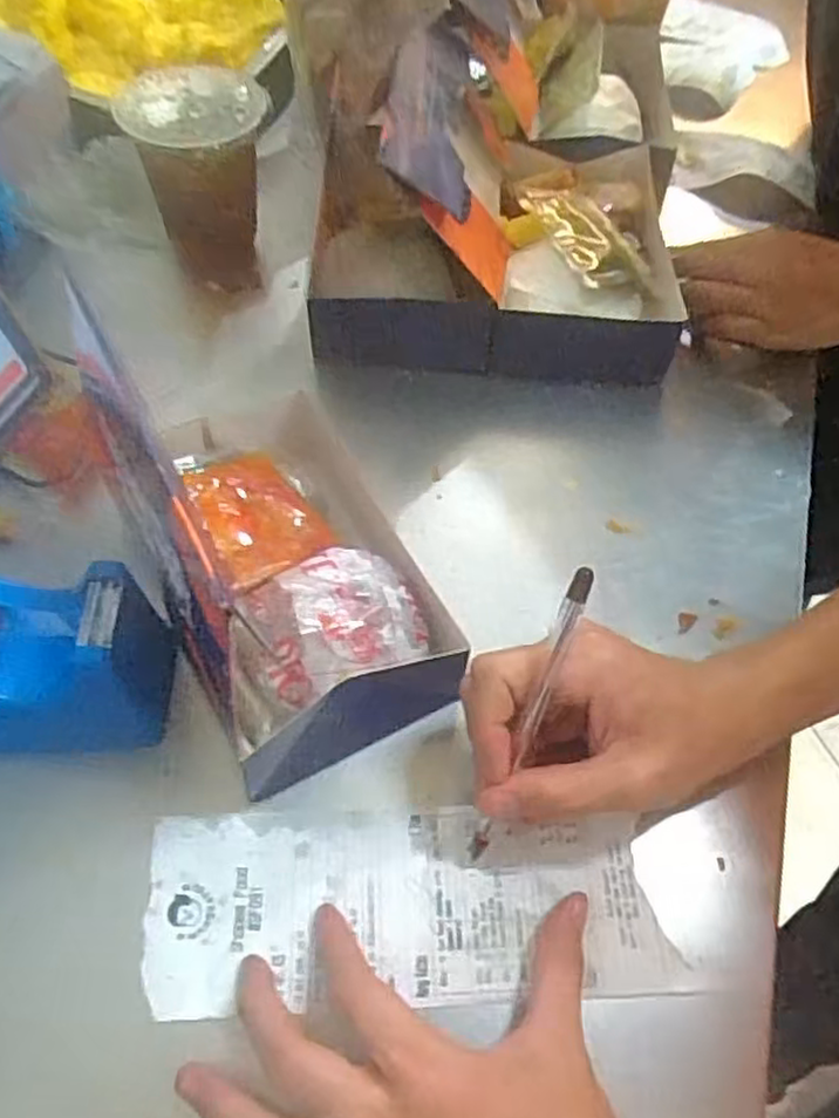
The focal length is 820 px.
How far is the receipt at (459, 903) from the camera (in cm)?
34.3
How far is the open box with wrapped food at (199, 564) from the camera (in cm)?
41.7
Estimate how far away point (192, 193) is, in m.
0.478
